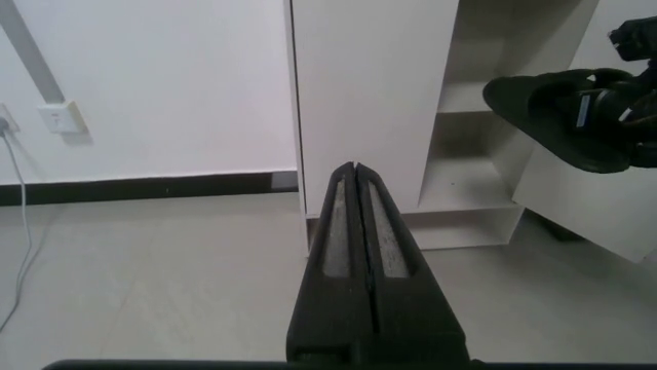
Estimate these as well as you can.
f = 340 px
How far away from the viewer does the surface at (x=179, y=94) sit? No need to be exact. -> 670 mm
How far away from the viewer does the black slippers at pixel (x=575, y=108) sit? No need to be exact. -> 306 mm
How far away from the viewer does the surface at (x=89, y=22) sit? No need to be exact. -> 586 mm
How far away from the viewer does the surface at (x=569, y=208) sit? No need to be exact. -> 534 mm
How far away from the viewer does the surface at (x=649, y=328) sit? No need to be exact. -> 579 mm
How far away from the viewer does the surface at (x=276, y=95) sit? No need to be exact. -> 686 mm
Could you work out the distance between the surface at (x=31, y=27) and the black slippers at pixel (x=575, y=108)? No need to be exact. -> 833 mm
